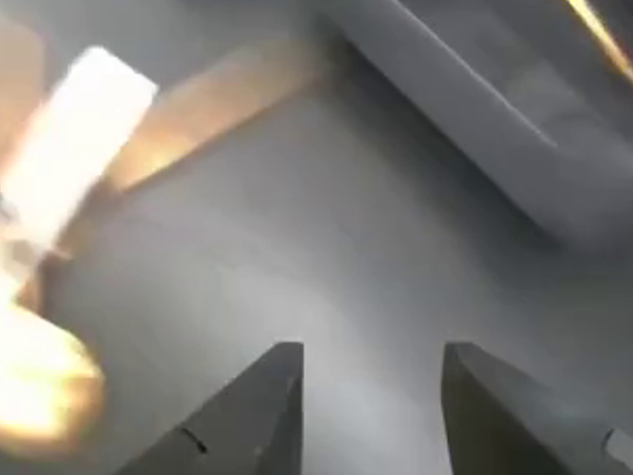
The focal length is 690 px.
Measured from the camera, the surface at (x=311, y=273) is 11.7 inches away.
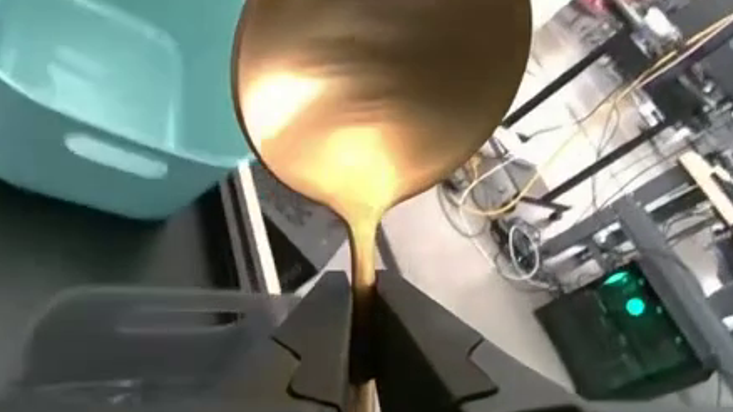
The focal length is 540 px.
Measured from the camera, the surface at (x=541, y=287) is 110.1 inches away.
